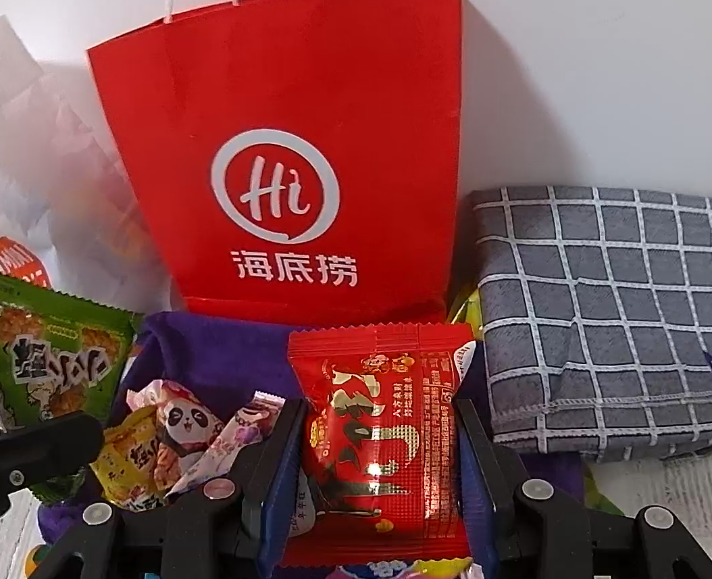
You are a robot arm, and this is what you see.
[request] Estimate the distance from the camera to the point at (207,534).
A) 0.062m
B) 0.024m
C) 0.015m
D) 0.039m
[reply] A) 0.062m
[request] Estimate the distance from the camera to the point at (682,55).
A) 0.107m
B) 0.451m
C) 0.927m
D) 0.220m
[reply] D) 0.220m
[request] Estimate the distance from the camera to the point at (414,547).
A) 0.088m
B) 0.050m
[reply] A) 0.088m
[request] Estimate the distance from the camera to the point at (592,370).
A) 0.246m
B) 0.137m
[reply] A) 0.246m
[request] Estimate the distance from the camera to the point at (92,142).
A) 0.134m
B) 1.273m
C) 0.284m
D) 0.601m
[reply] C) 0.284m
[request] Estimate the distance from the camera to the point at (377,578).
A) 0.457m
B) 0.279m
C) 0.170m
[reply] C) 0.170m
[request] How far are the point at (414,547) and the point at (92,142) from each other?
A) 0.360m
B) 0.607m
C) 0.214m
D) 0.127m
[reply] A) 0.360m
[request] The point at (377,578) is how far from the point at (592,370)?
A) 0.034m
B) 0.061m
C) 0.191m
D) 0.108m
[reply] C) 0.191m
